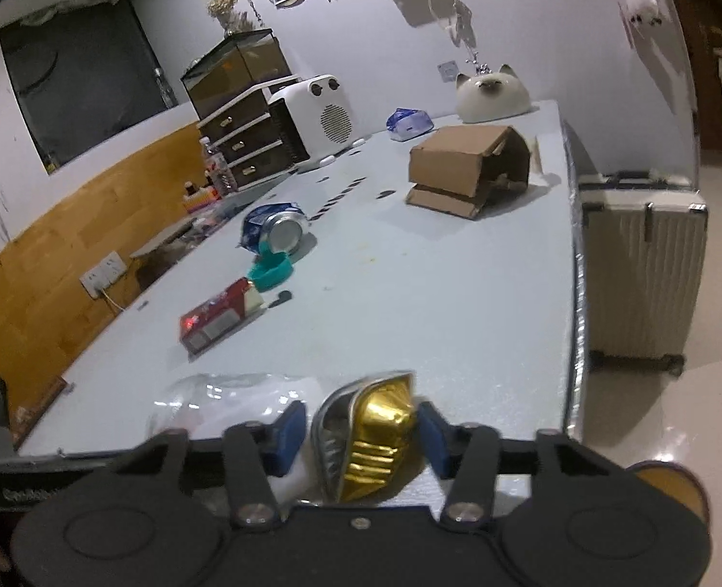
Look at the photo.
In three-dimensional space, how far apart are the surface at [381, 485] and the crushed gold wrapper at [380, 430]?
2.2 cm
Of the surface at [236, 316] and the crushed gold wrapper at [380, 430], is the latter farther from the camera? (Y/N)
N
camera-to-surface at [407, 160] minus camera-to-surface at [488, 317]?
40.5 cm
Check if the surface at [381, 485] is closer to camera than the surface at [370, 303]. (Y/N)
Y
Between the surface at [236, 305] and the surface at [135, 106], how much farther out is the latter?
79.5 cm
Distance between the surface at [488, 317] and the surface at [236, 316] please
22.7 cm
Find the real distance, not the image one, between the surface at [370, 303] and the surface at [407, 160].
43.0 cm
